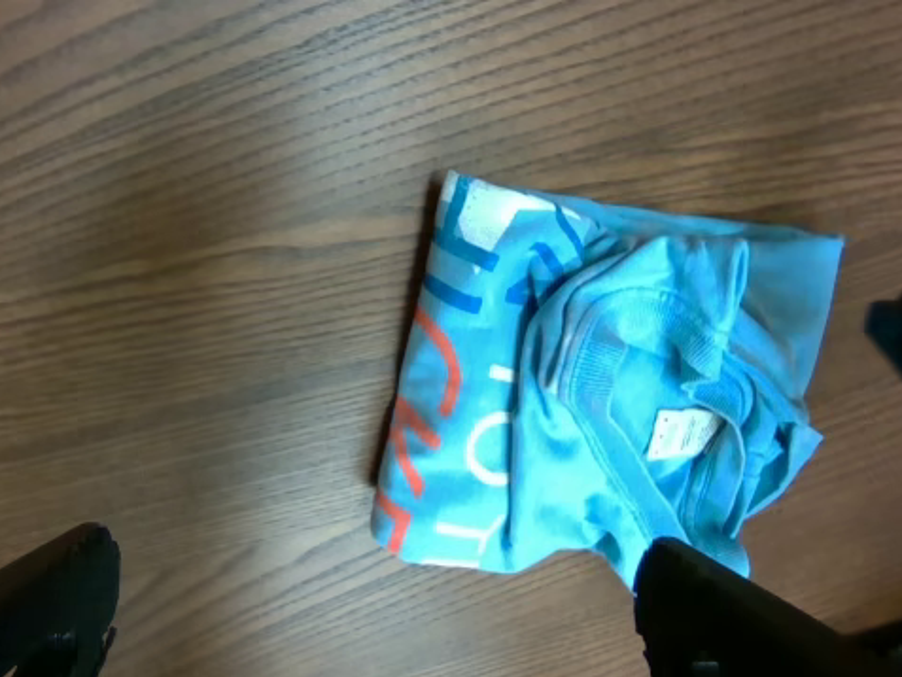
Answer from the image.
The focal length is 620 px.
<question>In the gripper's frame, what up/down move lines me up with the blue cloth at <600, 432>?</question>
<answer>Shift 9.9cm down.</answer>
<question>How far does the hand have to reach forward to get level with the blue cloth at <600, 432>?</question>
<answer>17.9cm more.</answer>
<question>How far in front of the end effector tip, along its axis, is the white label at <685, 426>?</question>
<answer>About 19.5cm.</answer>
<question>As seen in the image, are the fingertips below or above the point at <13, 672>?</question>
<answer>The fingertips appear above the point at <13, 672> in the image.</answer>
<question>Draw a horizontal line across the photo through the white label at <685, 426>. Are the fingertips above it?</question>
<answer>No.</answer>
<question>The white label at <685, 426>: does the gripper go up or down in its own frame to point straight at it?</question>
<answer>Go down.</answer>
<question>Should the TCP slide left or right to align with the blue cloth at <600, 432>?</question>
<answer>I'm going with right.</answer>
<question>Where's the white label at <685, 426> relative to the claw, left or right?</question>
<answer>Right, judging by the image.</answer>
